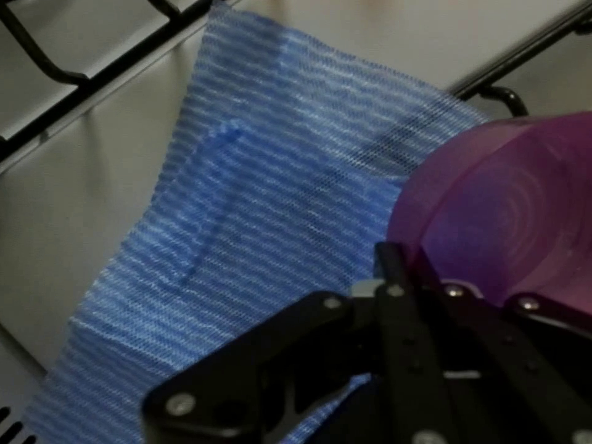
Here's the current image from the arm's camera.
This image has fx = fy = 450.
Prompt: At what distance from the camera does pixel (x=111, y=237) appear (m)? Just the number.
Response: 0.253

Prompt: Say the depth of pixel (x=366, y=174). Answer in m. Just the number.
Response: 0.223

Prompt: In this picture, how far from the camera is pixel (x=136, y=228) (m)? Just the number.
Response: 0.233

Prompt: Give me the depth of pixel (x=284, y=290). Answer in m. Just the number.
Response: 0.231

